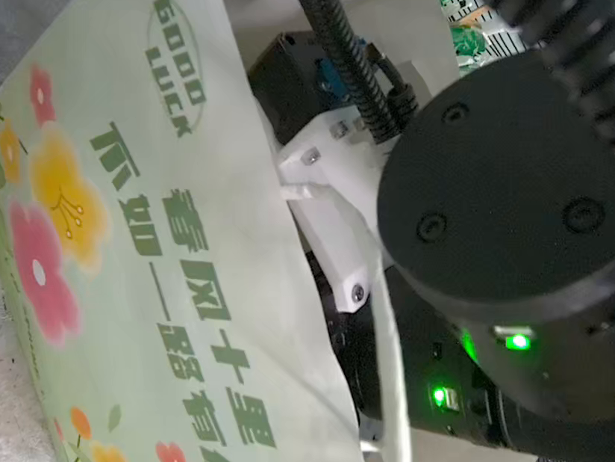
Prompt: Less than 20 cm between the lens and the spot at (461, 111)? Answer yes or no.
Response: yes

Prompt: Can you tell if the spot at (91, 213) is more than 8.9 cm away from the camera? Answer yes or no.
Response: yes

Prompt: If I drew a straight line from the spot at (173, 425) to the spot at (195, 74), how long would it be? Answer in cm.
Response: 12.3 cm

Prompt: Which is the far one, the spot at (195, 74) or the spot at (97, 161)?
Response: the spot at (97, 161)

Prompt: Guess how far the spot at (173, 425) is from the lens. Answer in cm.
Response: 19.9 cm

Prompt: For this image, determine the depth of the spot at (239, 177). Answer in cm.
Response: 13.8 cm

